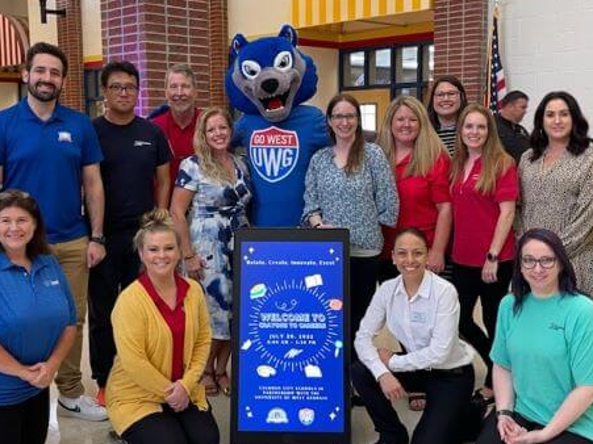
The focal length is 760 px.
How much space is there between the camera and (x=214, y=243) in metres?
3.60

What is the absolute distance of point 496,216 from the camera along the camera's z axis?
11.8 ft

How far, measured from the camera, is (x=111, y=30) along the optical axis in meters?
5.56

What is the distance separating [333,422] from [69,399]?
1303mm

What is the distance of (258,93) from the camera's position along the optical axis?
358 centimetres

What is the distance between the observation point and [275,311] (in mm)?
3226

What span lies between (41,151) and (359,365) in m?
1.62

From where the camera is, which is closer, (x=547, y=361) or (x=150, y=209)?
(x=547, y=361)

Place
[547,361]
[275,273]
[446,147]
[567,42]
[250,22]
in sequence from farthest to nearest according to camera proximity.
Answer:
[250,22], [567,42], [446,147], [275,273], [547,361]

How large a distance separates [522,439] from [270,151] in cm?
168

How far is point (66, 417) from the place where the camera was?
140 inches

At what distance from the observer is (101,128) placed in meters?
3.58

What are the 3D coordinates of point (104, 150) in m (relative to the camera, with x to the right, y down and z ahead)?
(-0.90, -0.34, 3.54)

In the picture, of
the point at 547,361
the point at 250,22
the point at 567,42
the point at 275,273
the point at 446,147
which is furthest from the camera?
the point at 250,22

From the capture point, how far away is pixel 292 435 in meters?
3.16

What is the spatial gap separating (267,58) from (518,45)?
4794mm

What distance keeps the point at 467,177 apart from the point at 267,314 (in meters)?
1.17

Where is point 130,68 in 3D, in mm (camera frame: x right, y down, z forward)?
(-783, -723, 3563)

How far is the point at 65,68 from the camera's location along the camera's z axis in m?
3.24

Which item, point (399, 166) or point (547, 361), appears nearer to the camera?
point (547, 361)

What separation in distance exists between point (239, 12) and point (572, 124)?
8.25 m

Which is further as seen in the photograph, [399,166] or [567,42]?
[567,42]

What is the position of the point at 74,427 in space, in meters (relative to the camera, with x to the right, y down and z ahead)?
(-1.01, 0.93, 3.42)
